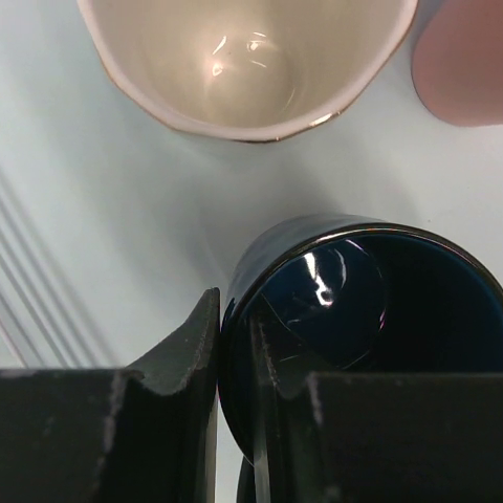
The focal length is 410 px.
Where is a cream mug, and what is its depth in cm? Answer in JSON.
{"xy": [244, 70], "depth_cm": 19.9}
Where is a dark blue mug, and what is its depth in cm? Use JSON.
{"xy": [378, 296], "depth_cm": 18.7}
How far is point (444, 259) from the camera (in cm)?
12.9
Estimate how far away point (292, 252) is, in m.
0.117
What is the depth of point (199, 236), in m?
0.213
